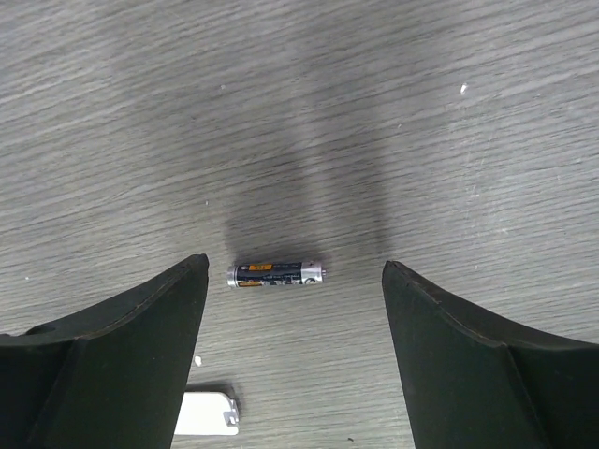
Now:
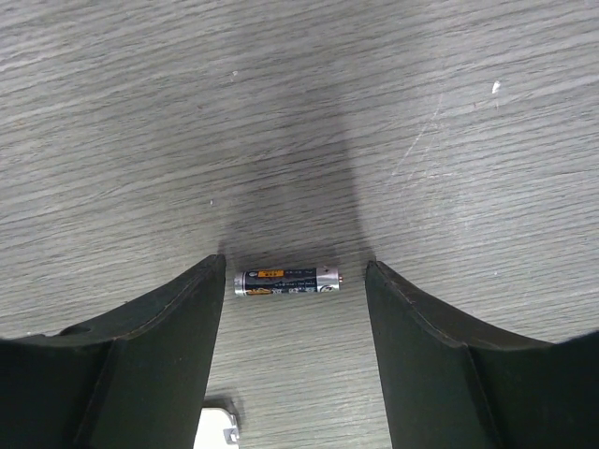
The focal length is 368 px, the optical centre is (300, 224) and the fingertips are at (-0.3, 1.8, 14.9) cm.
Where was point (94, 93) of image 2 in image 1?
[104, 108]
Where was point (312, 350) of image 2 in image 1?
[303, 340]
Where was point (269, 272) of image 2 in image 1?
[258, 266]
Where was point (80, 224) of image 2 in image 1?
[96, 224]
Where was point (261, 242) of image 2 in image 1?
[252, 239]
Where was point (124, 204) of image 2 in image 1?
[131, 205]
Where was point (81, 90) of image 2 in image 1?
[94, 106]
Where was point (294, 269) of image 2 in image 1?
[281, 263]
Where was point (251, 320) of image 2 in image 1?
[246, 311]
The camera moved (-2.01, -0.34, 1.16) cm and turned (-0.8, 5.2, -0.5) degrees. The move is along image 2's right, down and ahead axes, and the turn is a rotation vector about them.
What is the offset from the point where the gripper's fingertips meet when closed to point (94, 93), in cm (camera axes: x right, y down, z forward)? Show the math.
In image 1: (104, 108)
Lens distortion: small
Without the rotation = (104, 108) rotated by (0.8, -5.2, 0.5) degrees = (59, 94)
Shift in x = 59 - 94 = -35 px
Pixels from centre = 59 - 300 = -241 px
Depth = (focal length * move right - pixels from centre * move ahead) / shift = (368 * (-2.01) - (-241) * 1.16) / (-35) = (-739.68 - (-279.56)) / (-35) = -460.12 / (-35) = 13.1 cm
Right of the camera ~ -7.5 cm
Down from the camera ~ -4.7 cm
From the fingertips = (right, down, depth) - fingertips = (-7.5, -4.7, 13.1) - (-0.3, 1.8, 14.9) = (-7.2, -6.5, -1.8) cm
If I closed now, would that point be between the fingertips? no
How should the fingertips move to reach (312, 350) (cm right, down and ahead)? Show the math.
In image 1: (303, 340)
Lens distortion: small
Without the rotation = (303, 340) rotated by (0.8, -5.2, 0.5) degrees = (269, 335)
Shift in x = 269 - 312 = -43 px
Pixels from centre = 269 - 300 = -31 px
Depth = (focal length * move right - pixels from centre * move ahead) / shift = (368 * (-2.01) - (-31) * 1.16) / (-43) = (-739.68 - (-35.96)) / (-43) = -703.72 / (-43) = 16.4 cm
Right of the camera = (x - centre x) * depth / focal length = (312 - 300) * 16.4 / 368 = 0.5 cm
Down from the camera = (y - centre y) * depth / focal length = (350 - 224) * 16.4 / 368 = 5.6 cm
From the fingertips = (right, down, depth) - fingertips = (0.5, 5.6, 16.4) - (-0.3, 1.8, 14.9) = (0.8, 3.8, 1.5) cm
If I closed now, would that point be between the fingertips? no
